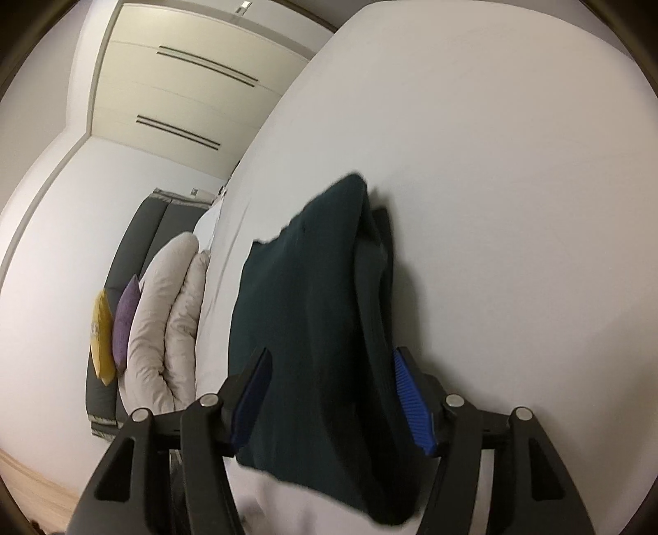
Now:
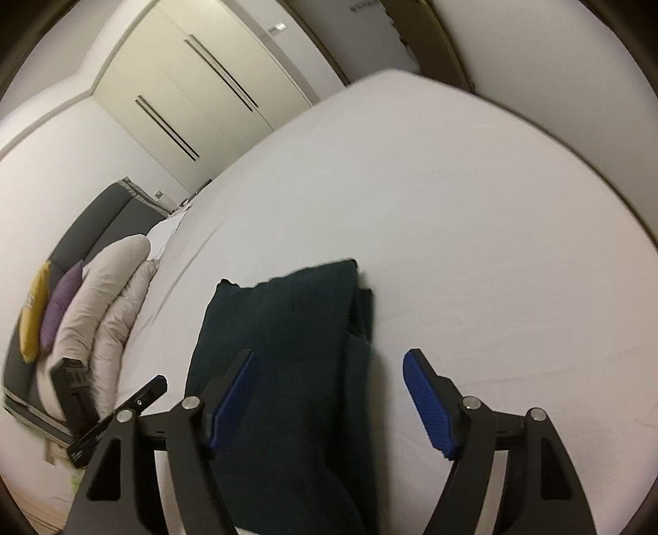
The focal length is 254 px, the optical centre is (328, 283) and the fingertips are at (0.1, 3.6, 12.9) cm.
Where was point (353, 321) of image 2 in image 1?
[365, 232]
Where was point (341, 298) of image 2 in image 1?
[349, 210]
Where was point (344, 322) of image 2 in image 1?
[354, 232]
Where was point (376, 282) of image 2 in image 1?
[387, 197]
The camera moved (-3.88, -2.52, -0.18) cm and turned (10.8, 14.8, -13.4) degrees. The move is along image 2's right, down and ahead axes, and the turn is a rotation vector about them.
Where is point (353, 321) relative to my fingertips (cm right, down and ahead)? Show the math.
Same point in image 1: (365, 232)
Lens distortion: small
With the camera's turn undone = (365, 232) rotated by (-10.8, -14.8, 13.4) degrees = (304, 283)
Shift in x = 304 - 353 = -49 px
Pixels from centre = 304 - 328 = -24 px
Depth = (focal length * move right - pixels from centre * move ahead) / shift = (254 * (-3.88) - (-24) * (-0.18)) / (-49) = (-985.52 - 4.32) / (-49) = -989.84 / (-49) = 20.2 cm
Right of the camera = (x - centre x) * depth / focal length = (353 - 328) * 20.2 / 254 = 2.0 cm
Down from the camera = (y - centre y) * depth / focal length = (321 - 283) * 20.2 / 254 = 3.0 cm
From the fingertips = (right, down, depth) - fingertips = (2.0, 3.0, 20.2) - (0.1, 3.6, 12.9) = (1.9, -0.6, 7.3) cm
Between the fingers? no
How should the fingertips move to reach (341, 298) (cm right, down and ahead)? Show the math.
Same point in image 1: (349, 210)
Lens distortion: small
With the camera's turn undone = (349, 210) rotated by (-10.8, -14.8, 13.4) degrees = (294, 258)
Shift in x = 294 - 341 = -47 px
Pixels from centre = 294 - 328 = -34 px
Depth = (focal length * move right - pixels from centre * move ahead) / shift = (254 * (-3.88) - (-34) * (-0.18)) / (-47) = (-985.52 - 6.12) / (-47) = -991.64 / (-47) = 21.1 cm
Right of the camera = (x - centre x) * depth / focal length = (341 - 328) * 21.1 / 254 = 1.1 cm
Down from the camera = (y - centre y) * depth / focal length = (298 - 283) * 21.1 / 254 = 1.2 cm
From the fingertips = (right, down, depth) - fingertips = (1.1, 1.2, 21.1) - (0.1, 3.6, 12.9) = (1.0, -2.4, 8.2) cm
Between the fingers? no
